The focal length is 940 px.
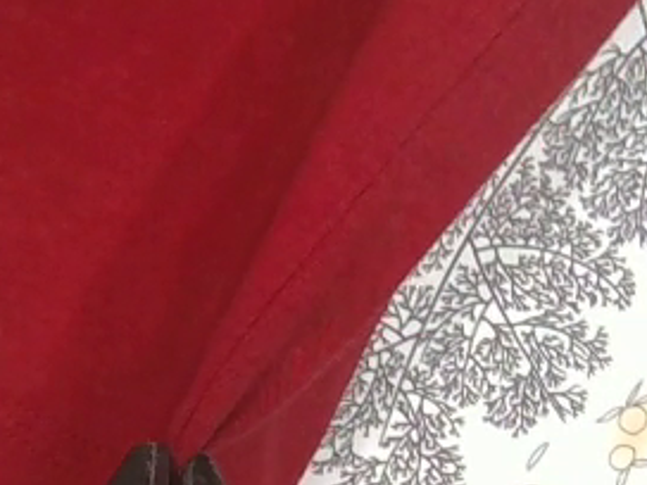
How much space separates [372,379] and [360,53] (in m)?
0.07

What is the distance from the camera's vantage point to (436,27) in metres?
0.20

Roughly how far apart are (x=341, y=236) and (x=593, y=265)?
0.07m

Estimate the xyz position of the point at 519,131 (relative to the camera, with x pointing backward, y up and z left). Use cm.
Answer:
(-20.4, 2.2, -3.9)

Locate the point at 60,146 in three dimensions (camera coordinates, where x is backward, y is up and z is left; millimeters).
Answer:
(-196, 21, 56)

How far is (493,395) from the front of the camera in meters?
0.22

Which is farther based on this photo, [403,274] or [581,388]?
[581,388]

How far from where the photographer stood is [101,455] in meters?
0.20

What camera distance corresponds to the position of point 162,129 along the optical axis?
199 mm

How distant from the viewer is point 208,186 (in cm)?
20.0

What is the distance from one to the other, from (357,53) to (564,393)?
0.09 m

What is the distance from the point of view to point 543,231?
21.6cm

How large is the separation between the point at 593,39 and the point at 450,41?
0.102 feet

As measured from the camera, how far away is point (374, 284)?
19.0cm

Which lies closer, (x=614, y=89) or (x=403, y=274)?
(x=403, y=274)

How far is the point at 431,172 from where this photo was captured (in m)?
0.19

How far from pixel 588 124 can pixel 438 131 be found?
0.04m

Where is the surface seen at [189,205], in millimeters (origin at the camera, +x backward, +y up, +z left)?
(-200, 8, 29)

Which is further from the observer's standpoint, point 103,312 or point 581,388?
point 581,388

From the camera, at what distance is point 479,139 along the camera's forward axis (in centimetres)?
19.8

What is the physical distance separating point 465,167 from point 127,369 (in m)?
0.08
